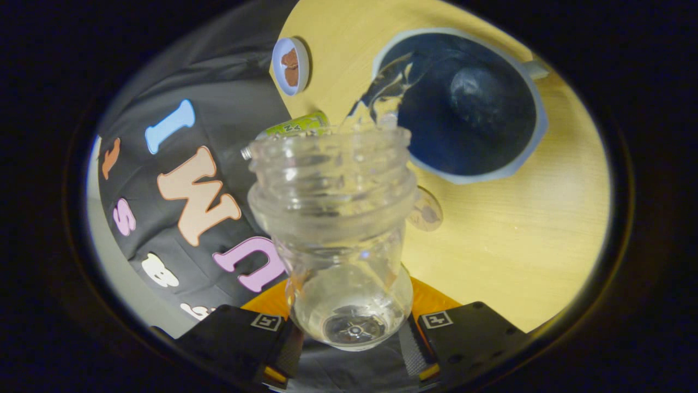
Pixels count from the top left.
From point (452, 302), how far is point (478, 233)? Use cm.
It comes to 16.2 cm.
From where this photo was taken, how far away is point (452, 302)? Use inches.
About 3.0 in from the camera.
